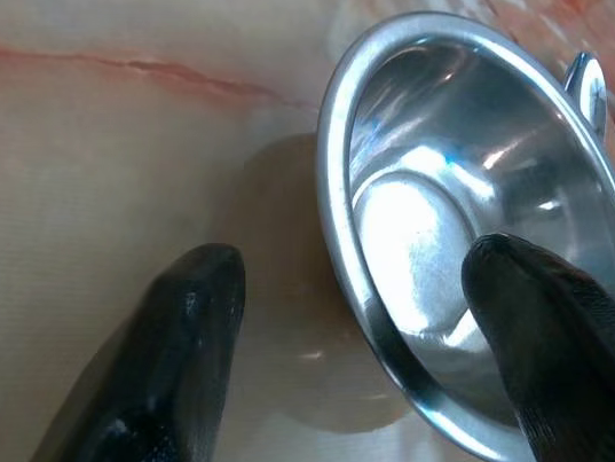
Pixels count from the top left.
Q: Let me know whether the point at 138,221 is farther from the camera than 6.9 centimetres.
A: yes
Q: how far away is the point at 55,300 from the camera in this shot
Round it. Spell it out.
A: ten centimetres
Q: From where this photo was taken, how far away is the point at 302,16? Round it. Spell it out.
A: sixteen centimetres
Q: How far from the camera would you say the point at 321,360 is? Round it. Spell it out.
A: thirteen centimetres
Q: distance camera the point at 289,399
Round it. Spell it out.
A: twelve centimetres
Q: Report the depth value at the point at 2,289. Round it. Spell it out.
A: ten centimetres
